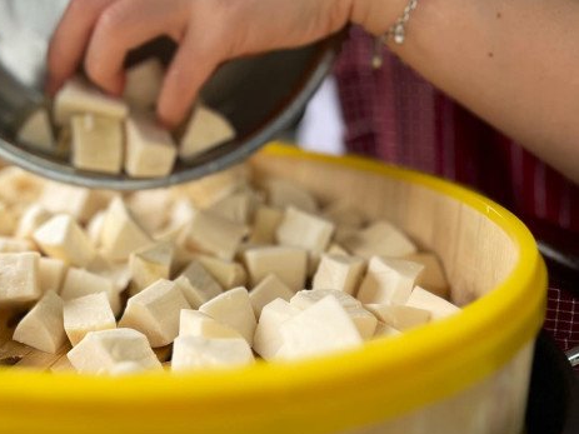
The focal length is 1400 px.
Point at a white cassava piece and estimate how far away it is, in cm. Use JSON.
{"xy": [317, 332], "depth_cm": 47.5}
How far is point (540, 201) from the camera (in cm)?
72.4
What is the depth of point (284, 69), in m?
0.658
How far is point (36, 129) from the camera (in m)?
0.645
